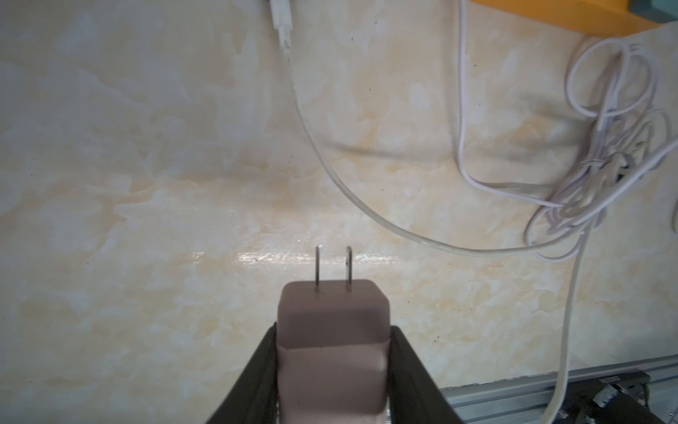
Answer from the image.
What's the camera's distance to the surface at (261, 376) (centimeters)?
~7.0 centimeters
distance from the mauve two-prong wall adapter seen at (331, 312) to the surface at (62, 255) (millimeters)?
~182 millimeters
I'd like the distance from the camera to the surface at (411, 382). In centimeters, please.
~6.8 centimeters
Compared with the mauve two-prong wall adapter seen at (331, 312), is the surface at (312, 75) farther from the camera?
yes
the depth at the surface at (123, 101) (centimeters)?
~13.5 centimeters
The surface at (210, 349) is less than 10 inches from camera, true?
yes
